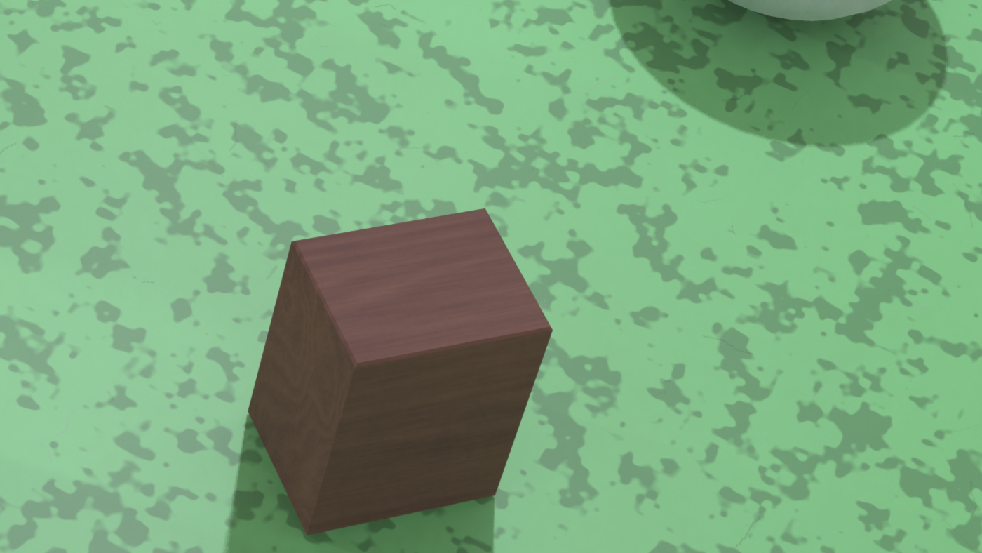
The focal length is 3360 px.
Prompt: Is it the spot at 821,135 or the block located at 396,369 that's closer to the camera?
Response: The block located at 396,369

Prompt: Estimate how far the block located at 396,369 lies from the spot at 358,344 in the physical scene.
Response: Approx. 1.0 centimeters

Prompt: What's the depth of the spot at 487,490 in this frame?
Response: Approx. 71.8 centimeters

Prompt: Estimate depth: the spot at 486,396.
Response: Approx. 69.0 centimeters

